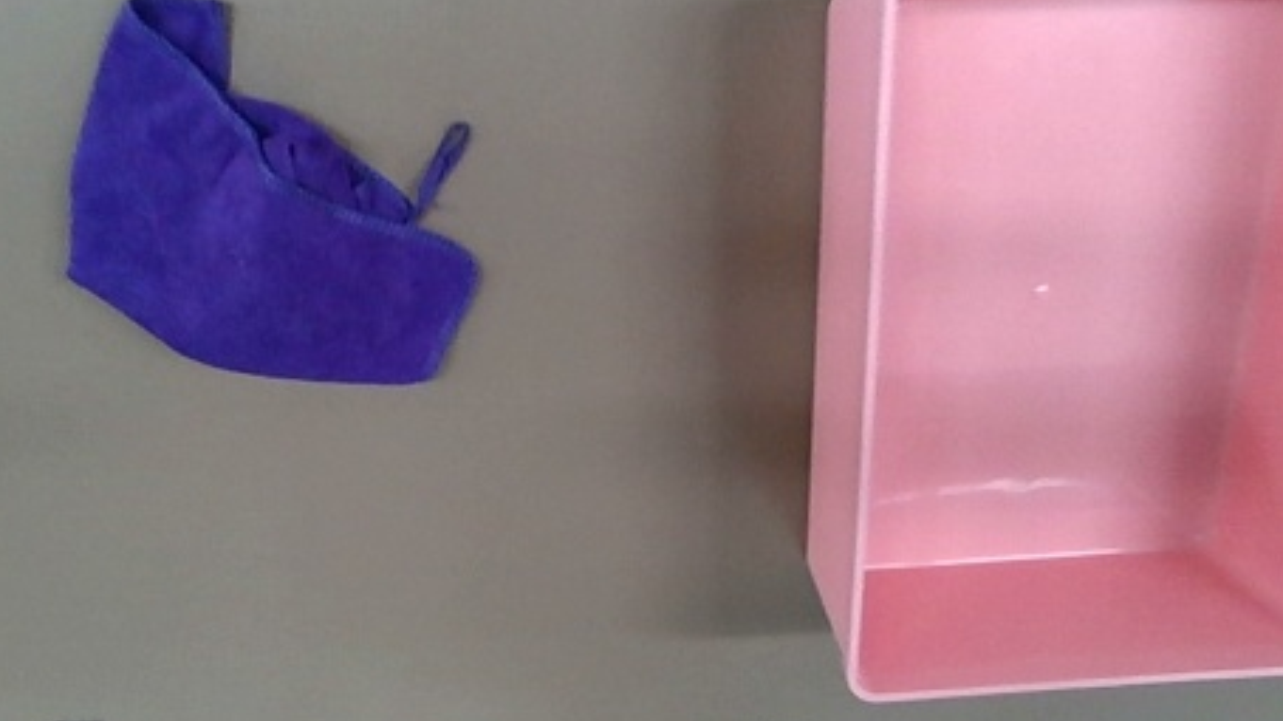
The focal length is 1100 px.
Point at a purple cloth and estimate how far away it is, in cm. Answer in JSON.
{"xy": [233, 230], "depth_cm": 49.1}
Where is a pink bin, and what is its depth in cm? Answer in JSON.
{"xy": [1112, 357], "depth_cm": 55.1}
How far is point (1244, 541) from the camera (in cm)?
56.0
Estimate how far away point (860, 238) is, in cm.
45.5
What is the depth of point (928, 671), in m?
0.506
